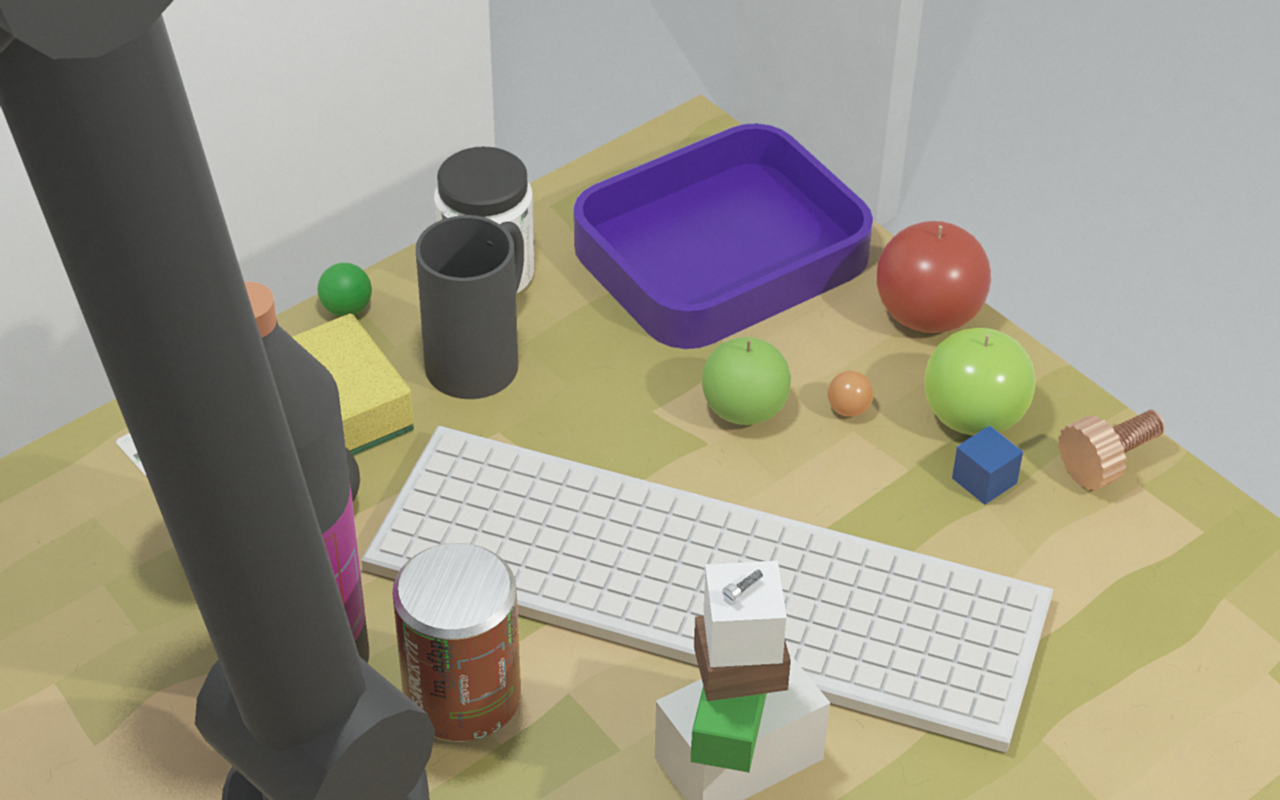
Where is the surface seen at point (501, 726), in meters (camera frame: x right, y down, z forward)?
(-0.086, 0.202, 1.410)

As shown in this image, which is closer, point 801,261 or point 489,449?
point 489,449

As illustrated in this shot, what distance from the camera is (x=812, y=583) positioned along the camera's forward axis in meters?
1.479

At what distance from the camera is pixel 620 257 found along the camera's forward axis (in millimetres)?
1665

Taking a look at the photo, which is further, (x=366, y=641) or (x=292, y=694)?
(x=366, y=641)

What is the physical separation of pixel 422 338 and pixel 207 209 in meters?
0.653

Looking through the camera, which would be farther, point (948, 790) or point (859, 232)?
point (859, 232)

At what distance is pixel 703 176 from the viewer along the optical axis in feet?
5.838

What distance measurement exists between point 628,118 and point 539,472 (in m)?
1.771

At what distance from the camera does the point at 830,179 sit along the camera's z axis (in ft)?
5.675

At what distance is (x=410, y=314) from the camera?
5.499 ft

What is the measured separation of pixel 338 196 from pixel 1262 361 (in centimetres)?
136.2

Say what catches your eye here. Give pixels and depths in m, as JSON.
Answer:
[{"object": "tray", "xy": [721, 235], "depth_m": 1.737}, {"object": "keyboard", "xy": [656, 554], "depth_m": 1.495}]

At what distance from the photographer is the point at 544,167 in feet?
10.439

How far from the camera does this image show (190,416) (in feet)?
3.353

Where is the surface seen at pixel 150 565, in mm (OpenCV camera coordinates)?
(-324, 109, 1505)

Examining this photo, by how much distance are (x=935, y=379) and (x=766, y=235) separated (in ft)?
0.759

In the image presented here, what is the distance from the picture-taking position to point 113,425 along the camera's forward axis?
1.594m
